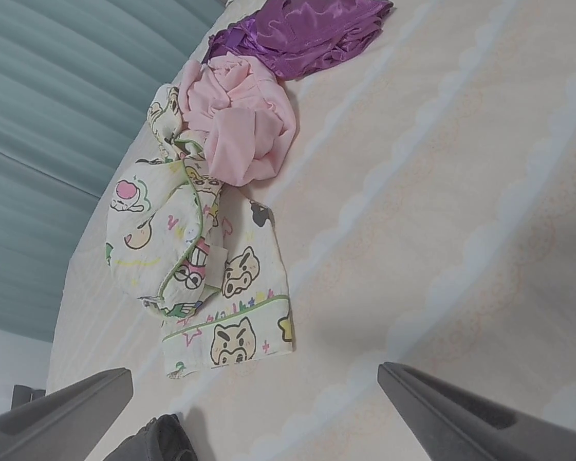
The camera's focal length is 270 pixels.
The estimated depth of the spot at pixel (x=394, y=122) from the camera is 0.178 meters.
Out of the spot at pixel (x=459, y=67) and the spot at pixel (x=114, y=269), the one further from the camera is the spot at pixel (x=114, y=269).
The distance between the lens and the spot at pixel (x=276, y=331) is 0.165 meters.
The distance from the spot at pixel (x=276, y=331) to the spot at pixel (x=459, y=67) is 0.219 meters.
